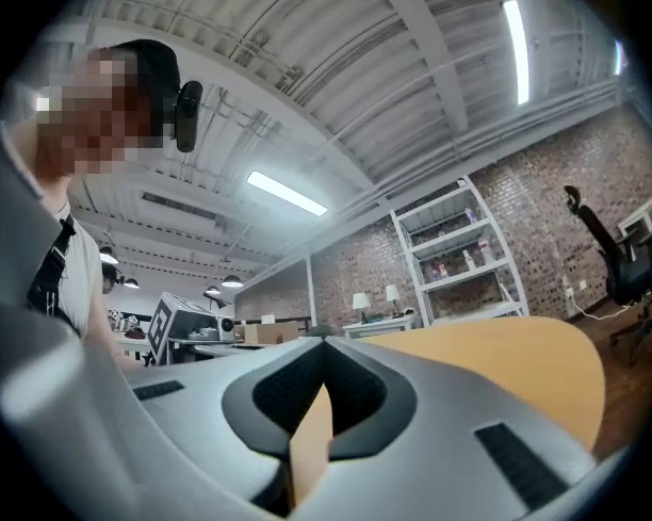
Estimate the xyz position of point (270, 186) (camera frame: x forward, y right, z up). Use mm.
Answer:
(1677, -641, 837)

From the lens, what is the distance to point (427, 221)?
1.867m

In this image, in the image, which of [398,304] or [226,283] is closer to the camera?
[398,304]

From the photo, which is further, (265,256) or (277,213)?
(265,256)

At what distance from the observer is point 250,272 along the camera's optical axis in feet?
16.529

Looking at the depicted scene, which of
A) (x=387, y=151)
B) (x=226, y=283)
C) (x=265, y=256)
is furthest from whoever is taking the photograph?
(x=265, y=256)

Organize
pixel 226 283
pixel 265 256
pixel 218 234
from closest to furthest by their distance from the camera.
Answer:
pixel 218 234 < pixel 226 283 < pixel 265 256

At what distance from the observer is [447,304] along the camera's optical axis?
171.2 cm

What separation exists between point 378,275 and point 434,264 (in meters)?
0.828

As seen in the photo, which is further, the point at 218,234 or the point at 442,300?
the point at 218,234

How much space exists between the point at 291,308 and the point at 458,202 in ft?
12.081

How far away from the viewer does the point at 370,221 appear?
8.867 ft

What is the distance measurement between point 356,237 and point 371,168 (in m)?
1.184

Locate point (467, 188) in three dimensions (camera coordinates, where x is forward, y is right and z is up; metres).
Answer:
(1.259, 1.474, 0.740)

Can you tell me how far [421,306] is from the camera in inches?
55.56

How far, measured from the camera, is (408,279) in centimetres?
212.5

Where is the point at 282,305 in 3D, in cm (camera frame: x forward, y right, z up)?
(391.3, -108.3, -113.2)

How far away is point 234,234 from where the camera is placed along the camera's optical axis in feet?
10.271

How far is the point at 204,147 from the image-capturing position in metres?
1.448

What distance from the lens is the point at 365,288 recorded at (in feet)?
8.333

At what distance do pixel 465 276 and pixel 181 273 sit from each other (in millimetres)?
6389

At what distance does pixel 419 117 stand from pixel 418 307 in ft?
8.250

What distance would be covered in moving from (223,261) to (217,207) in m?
1.869
